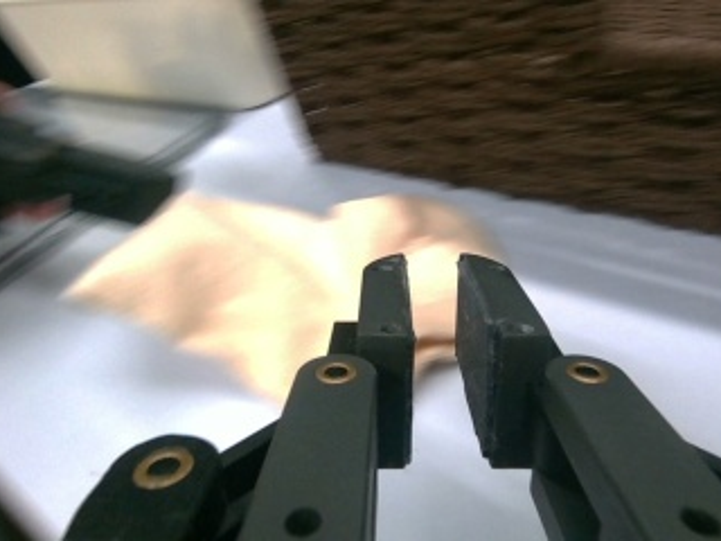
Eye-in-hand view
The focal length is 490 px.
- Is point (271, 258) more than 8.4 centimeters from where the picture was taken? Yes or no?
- yes
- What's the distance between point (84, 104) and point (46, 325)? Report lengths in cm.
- 26.9 centimeters
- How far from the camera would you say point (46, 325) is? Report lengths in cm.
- 20.7 centimeters
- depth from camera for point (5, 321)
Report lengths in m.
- 0.215 meters
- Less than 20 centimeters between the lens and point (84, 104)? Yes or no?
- no
